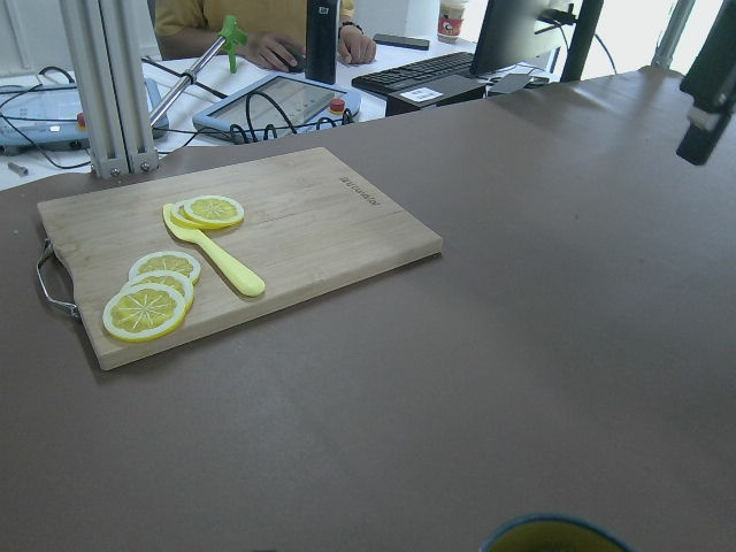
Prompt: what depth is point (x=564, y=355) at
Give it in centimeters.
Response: Depth: 44.8 centimeters.

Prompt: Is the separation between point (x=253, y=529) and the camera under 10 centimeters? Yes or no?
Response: No.

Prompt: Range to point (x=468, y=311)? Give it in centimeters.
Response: Close to 48.3 centimeters.

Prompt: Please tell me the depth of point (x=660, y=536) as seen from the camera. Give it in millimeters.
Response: 327 millimeters or so.

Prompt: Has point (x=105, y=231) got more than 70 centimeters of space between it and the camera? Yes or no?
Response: No.

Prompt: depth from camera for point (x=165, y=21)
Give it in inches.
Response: 54.0 inches or so.

